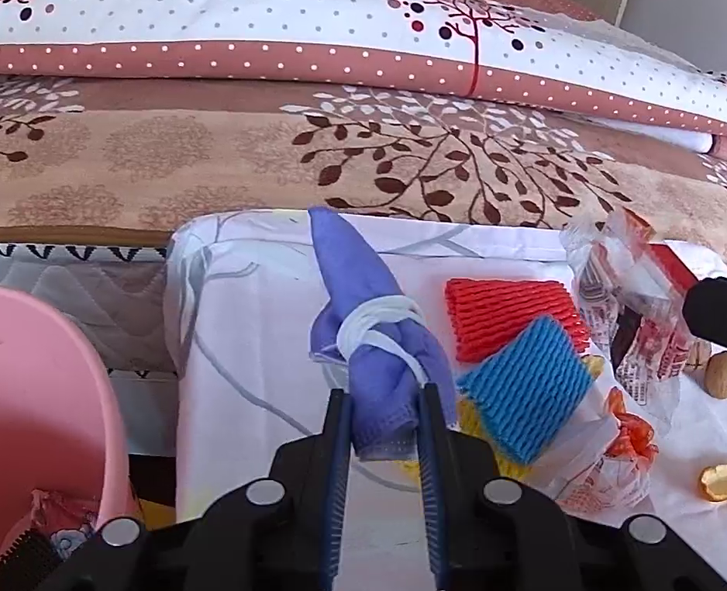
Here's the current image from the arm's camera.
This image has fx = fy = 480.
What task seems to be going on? Picking up a tied cloth
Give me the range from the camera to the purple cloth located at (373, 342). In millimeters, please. 134
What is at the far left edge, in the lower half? It is a pink bin with some items inside.
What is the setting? A cloth-covered surface beside a bed
